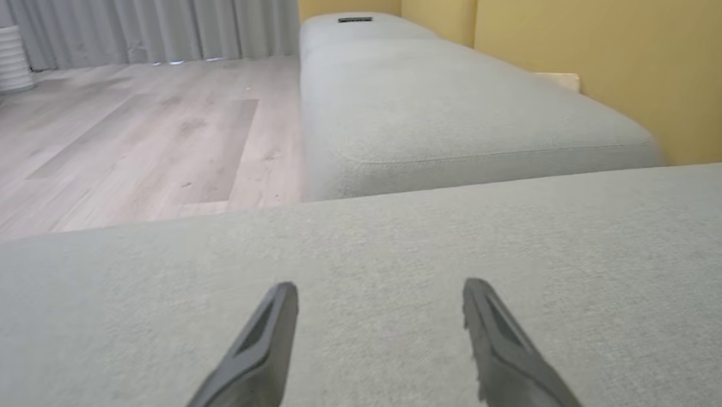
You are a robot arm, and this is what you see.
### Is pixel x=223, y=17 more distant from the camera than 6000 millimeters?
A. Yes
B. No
B.

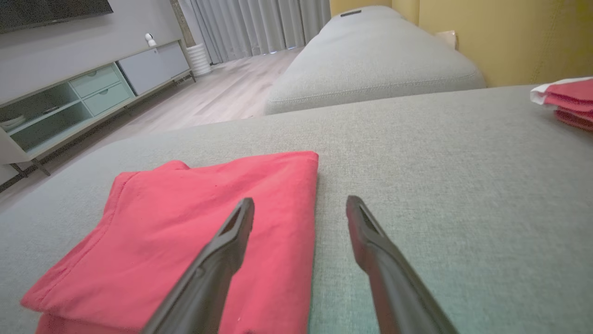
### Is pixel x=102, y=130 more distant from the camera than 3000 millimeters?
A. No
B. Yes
A.

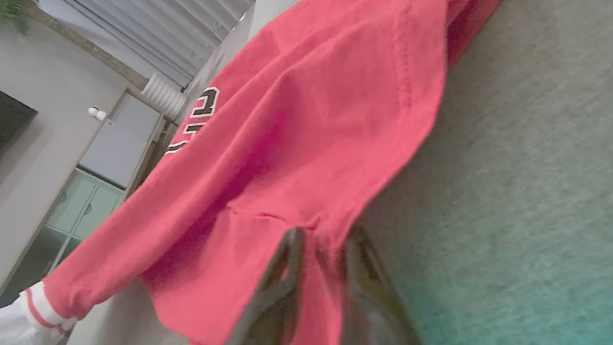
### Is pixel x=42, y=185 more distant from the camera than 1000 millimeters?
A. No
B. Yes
B.

